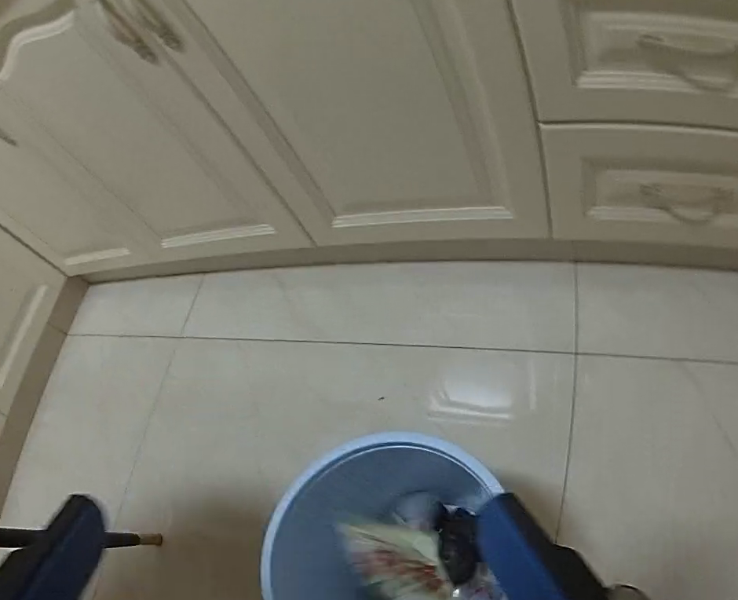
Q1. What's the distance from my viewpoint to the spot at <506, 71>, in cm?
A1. 45.5 cm

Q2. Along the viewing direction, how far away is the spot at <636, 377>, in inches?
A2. 23.9 in

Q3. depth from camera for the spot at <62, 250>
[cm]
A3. 98.2 cm

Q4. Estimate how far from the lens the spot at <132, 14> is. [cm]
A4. 43.6 cm

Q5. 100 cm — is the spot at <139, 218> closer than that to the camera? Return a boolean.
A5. true

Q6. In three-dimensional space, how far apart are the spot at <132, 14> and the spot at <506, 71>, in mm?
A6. 411 mm

